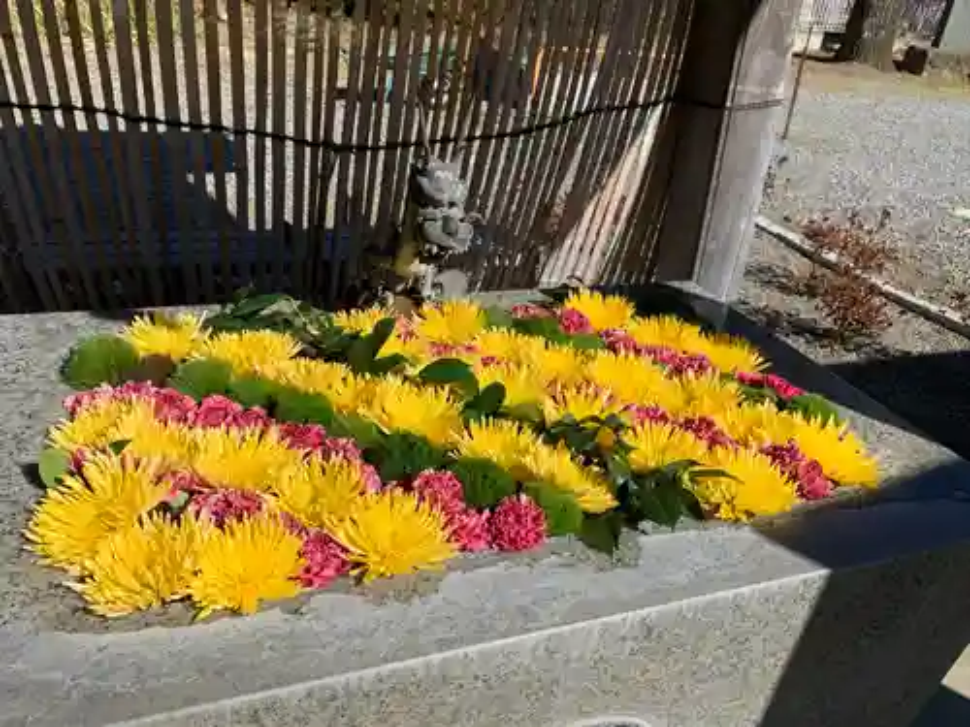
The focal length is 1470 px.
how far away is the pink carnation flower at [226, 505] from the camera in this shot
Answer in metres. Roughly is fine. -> 1.3m
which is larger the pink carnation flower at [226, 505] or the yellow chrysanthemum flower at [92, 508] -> the yellow chrysanthemum flower
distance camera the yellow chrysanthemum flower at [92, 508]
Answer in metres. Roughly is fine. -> 1.3m
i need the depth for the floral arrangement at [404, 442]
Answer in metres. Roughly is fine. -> 1.4m
